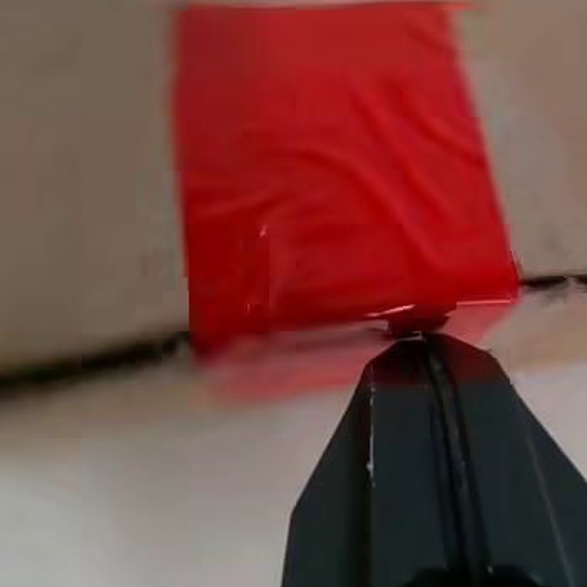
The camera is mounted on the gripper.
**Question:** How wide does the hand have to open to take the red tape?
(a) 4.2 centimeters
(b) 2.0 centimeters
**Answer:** a

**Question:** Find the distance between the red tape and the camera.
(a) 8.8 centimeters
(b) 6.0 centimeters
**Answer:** a

